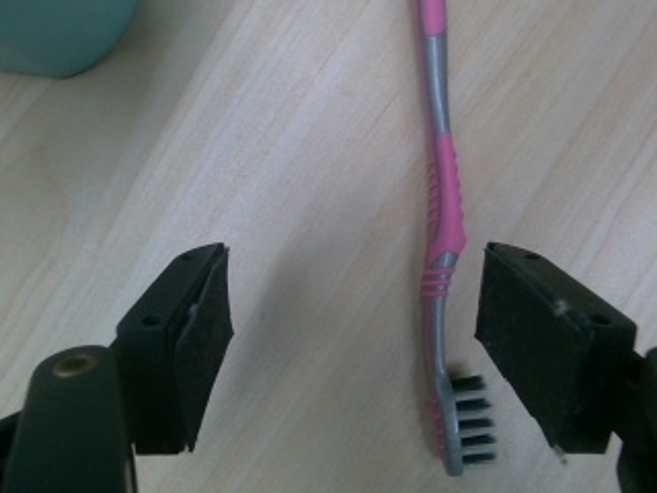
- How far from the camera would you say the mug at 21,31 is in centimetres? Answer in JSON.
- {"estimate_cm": 11}
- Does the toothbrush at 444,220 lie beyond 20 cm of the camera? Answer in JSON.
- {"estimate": false}
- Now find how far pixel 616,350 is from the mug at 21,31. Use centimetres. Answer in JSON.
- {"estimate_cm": 15}
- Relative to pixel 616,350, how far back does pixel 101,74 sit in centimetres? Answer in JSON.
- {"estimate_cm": 8}
